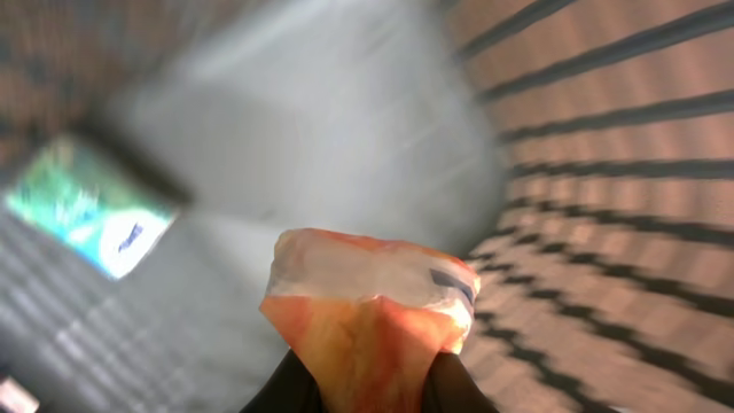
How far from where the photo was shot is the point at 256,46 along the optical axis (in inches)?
9.90

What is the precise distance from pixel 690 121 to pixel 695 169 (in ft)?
0.083

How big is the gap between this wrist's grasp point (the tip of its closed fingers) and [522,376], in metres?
0.131

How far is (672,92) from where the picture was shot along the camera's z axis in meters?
0.167

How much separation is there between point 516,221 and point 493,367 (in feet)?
0.408

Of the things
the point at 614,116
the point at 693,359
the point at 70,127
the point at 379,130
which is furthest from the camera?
the point at 379,130

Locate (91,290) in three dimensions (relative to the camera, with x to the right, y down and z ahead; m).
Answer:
(-0.184, 0.056, 0.245)

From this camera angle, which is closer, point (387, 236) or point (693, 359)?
point (693, 359)

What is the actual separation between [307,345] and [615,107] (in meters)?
0.204

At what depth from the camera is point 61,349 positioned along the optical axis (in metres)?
0.245

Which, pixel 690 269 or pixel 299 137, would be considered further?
pixel 299 137

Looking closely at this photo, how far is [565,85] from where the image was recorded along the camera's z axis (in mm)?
212

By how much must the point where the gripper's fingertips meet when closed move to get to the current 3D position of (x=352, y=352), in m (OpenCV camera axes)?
(-0.002, -0.005, -0.023)

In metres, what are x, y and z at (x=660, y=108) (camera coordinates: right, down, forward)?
(0.139, -0.047, 0.175)

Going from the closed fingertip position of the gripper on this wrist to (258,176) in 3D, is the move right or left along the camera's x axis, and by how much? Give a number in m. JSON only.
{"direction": "left", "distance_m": 0.076}

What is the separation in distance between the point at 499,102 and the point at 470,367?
178 mm

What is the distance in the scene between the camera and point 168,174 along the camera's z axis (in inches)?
9.78

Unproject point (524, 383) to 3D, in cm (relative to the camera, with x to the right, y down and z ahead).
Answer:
(7.7, 8.7, 18.3)

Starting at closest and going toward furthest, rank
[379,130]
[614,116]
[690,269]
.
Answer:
1. [690,269]
2. [614,116]
3. [379,130]

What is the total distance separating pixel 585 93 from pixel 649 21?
0.050 m

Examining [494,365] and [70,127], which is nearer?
[494,365]

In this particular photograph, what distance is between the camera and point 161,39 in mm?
202

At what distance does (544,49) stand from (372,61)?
0.118 metres

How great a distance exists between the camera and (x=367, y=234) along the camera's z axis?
0.289 metres

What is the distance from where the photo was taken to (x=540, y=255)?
0.249m

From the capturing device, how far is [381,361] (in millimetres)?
72

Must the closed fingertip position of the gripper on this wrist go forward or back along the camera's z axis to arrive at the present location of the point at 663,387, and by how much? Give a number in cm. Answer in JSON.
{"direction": "forward", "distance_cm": 5.4}
